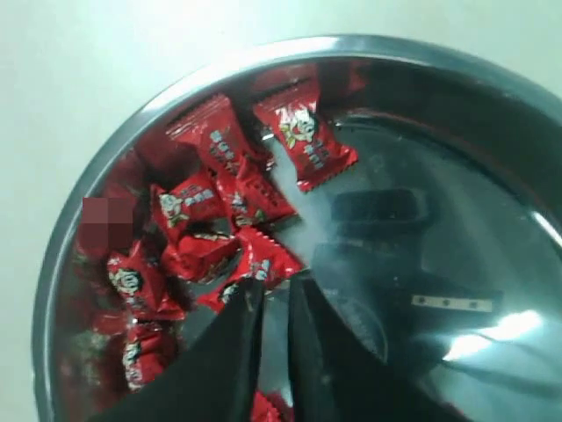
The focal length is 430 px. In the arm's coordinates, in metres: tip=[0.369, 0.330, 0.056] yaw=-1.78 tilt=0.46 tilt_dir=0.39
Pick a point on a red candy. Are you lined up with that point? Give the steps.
Red candy: at (319, 157)
Where the gripper would land: (318, 270)
Offset right in the picture ≈ 0.001 m
Offset up in the picture ≈ 0.047 m
Picture right, in the arm's axes = (cos(yaw), sin(yaw)) = (cos(-1.78), sin(-1.78)) = (-0.208, -0.978)
Picture up, in the arm's axes = (-sin(yaw), cos(yaw)) = (0.978, -0.208)
Move = offset right × picture right + offset up × picture up = 0.001 × (-0.208, -0.978) + 0.047 × (0.978, -0.208) = (0.046, -0.011) m
Goal = tip + move = (0.369, 0.330) + (0.046, -0.011) = (0.415, 0.319) m
Length of the move = √(0.046² + (-0.011)²) = 0.047 m
Lined up (within 0.02 m)? 0.047 ≥ 0.02, so no
